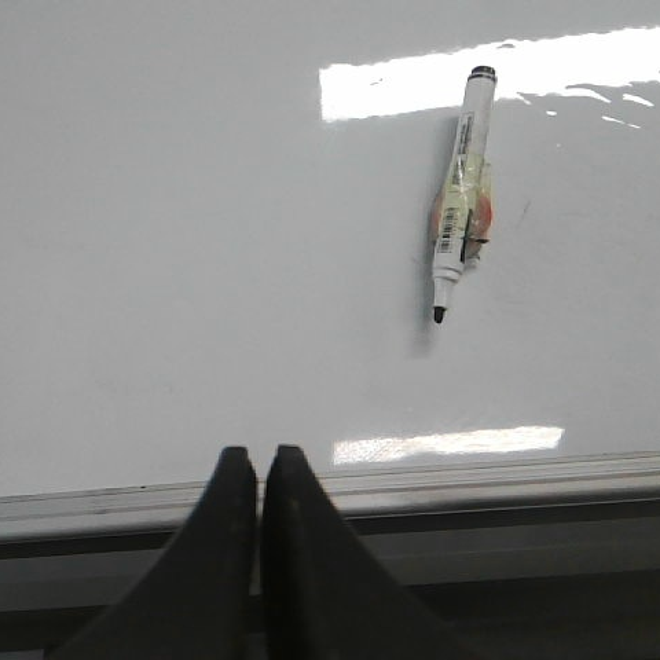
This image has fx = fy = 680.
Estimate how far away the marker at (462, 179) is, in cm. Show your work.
Actual size ≈ 13.5 cm
Opposite edges: (440, 323), (480, 66)
Apparent size = √((480 - 440)² + (323 - 66)²) = 260 px
Distance from the camera = focal length · actual size / apparent size = 680 · 13.5 / 260 = 35.3 cm
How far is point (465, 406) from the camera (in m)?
0.328
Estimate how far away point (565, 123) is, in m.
0.369
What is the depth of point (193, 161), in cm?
37.0
